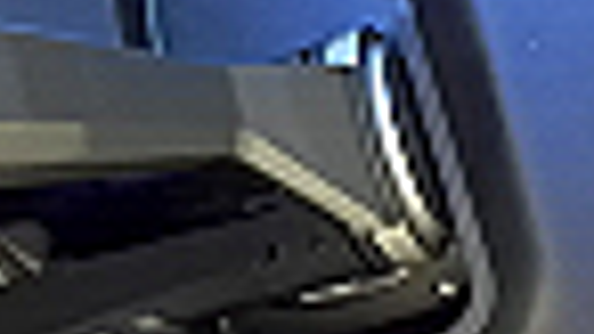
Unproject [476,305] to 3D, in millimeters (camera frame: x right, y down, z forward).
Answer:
(88, 68, 353)

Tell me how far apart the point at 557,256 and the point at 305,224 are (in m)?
0.137

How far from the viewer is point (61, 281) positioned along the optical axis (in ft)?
0.655

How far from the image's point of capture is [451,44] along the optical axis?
392mm

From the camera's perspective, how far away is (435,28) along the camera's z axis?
1.292ft

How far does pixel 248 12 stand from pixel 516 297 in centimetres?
26.7

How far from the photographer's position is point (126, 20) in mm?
536

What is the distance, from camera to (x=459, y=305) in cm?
36.4

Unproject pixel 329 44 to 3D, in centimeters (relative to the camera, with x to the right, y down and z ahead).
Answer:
(1.7, -6.0, 36.4)

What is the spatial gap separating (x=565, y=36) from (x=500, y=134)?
0.071m

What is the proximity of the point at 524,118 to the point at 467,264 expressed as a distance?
0.084m

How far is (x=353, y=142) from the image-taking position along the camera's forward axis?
0.317 meters

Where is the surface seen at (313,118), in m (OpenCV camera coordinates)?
(0.007, -0.020, 0.301)

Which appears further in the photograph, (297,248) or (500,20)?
(500,20)

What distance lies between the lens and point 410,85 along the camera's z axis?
1.308ft

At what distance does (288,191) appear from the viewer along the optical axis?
289 millimetres

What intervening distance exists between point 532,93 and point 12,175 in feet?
0.926

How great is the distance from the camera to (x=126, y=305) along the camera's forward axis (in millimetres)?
209

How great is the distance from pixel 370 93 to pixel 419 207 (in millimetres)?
58
